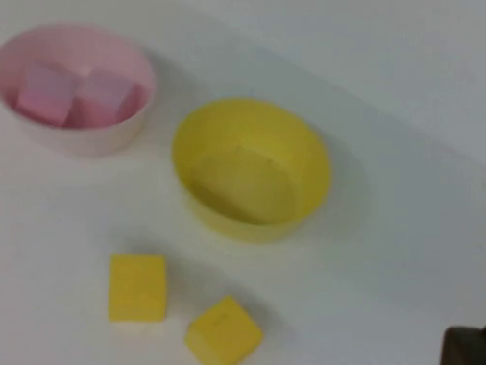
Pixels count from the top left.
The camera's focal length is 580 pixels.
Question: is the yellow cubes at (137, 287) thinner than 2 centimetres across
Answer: nope

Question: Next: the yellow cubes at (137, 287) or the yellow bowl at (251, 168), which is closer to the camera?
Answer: the yellow cubes

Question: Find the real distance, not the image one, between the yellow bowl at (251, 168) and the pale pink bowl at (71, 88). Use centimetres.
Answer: about 16.7 centimetres

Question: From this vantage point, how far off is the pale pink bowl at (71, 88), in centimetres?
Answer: about 49.8 centimetres

